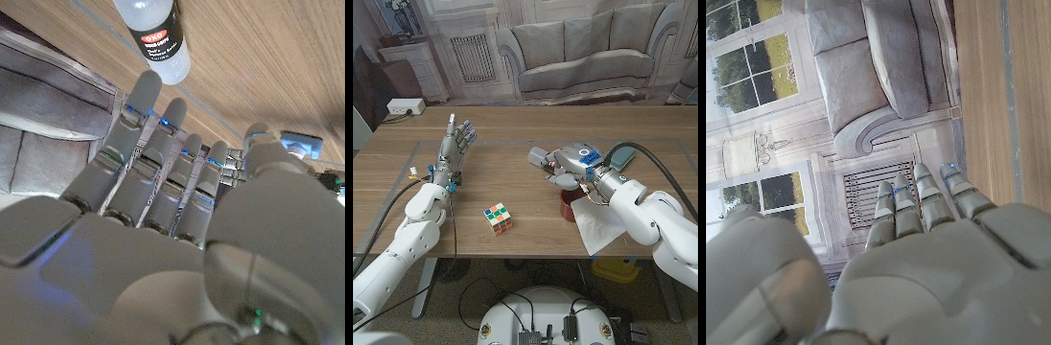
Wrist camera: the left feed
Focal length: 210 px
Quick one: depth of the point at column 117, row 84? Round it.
66 cm

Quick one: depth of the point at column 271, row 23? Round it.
23 cm

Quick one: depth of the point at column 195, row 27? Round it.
28 cm

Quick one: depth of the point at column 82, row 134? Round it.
63 cm

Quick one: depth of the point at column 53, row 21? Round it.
45 cm

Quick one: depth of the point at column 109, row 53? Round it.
47 cm

